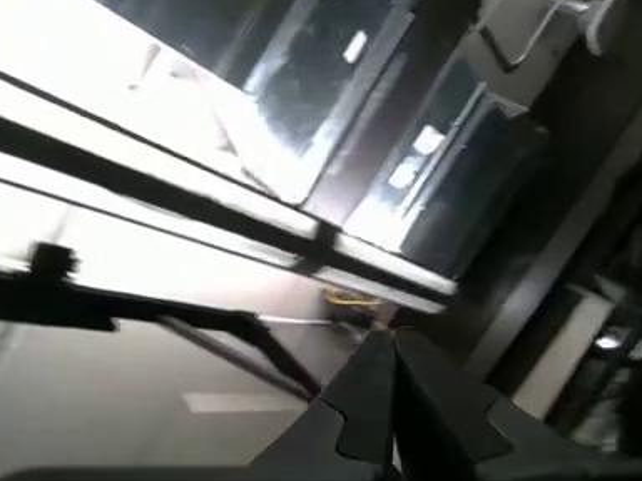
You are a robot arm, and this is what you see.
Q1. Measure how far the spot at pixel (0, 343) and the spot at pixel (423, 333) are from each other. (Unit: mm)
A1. 2585 millimeters

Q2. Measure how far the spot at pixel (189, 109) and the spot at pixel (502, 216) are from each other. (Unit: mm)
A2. 2270 millimeters

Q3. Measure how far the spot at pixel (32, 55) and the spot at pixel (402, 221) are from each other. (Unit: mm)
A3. 1869 millimeters

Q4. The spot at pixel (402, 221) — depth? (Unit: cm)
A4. 298.8 centimeters

